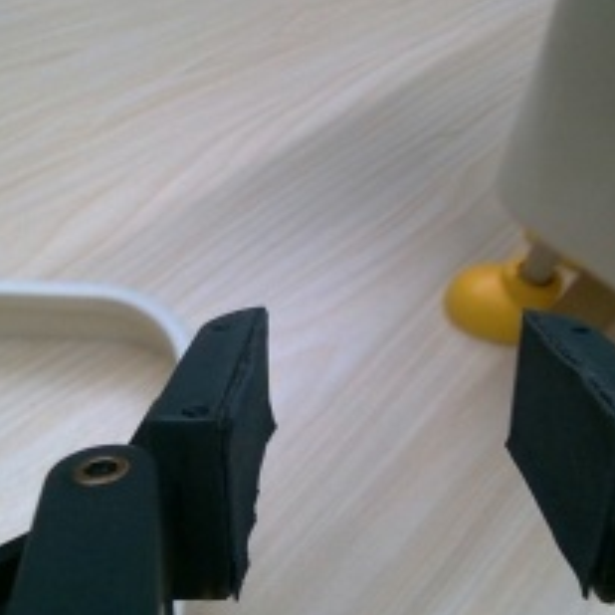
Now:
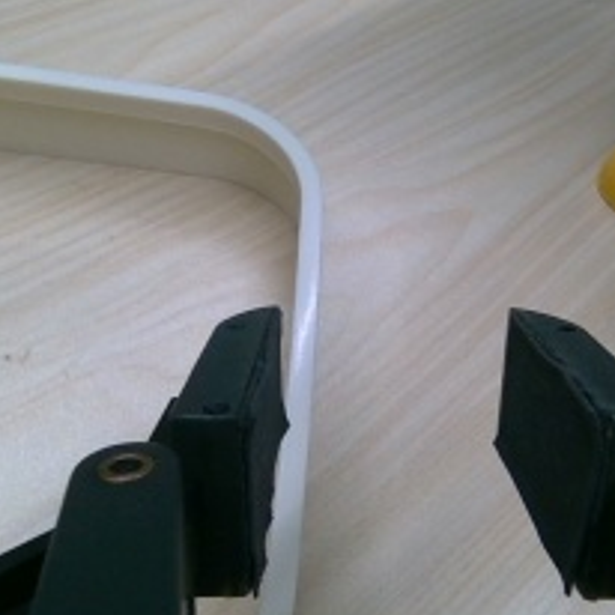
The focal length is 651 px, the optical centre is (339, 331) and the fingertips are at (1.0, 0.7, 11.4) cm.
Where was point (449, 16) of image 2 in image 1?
[318, 164]
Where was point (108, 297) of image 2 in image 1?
[31, 459]
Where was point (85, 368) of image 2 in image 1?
[14, 525]
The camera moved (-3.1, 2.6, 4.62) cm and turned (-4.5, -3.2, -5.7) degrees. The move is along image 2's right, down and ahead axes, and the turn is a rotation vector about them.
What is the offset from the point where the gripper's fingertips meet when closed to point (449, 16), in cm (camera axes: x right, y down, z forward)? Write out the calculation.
Match in image 1: (318, 164)
Lens distortion: small
With the camera's turn undone = (318, 164) rotated by (4.5, 3.2, 5.7) degrees = (374, 109)
Parallax in y = 109 - 16 = 93 px
Pixels from centre = 109 - 331 = -222 px
Depth = (focal length * move down - pixels from centre * move ahead) / parallax = (651 * 2.6 - (-222) * 4.62) / 93 = (1692.6 - (-1025.64)) / 93 = 2718.24 / 93 = 29.2 cm
Right of the camera ≈ 4.9 cm
Down from the camera ≈ -14.3 cm
From the fingertips = (right, down, depth) - fingertips = (4.9, -14.3, 29.2) - (1.0, 0.7, 11.4) = (3.9, -15.0, 17.8) cm
Between the fingers? no
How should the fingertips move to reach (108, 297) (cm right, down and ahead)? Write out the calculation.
Match in image 1: (31, 459)
Lens distortion: small
With the camera's turn undone = (31, 459) rotated by (4.5, 3.2, 5.7) degrees = (69, 376)
Parallax in y = 376 - 297 = 79 px
Pixels from centre = 376 - 331 = 45 px
Depth = (focal length * move down - pixels from centre * move ahead) / parallax = (651 * 2.6 - 45 * 4.62) / 79 = (1692.6 - 207.9) / 79 = 1484.7 / 79 = 18.8 cm
Right of the camera = (x - centre x) * depth / focal length = (108 - 339) * 18.8 / 651 = -6.7 cm
Down from the camera = (y - centre y) * depth / focal length = (297 - 331) * 18.8 / 651 = -1.0 cm
From the fingertips = (right, down, depth) - fingertips = (-6.7, -1.0, 18.8) - (1.0, 0.7, 11.4) = (-7.7, -1.7, 7.4) cm
Between the fingers? no
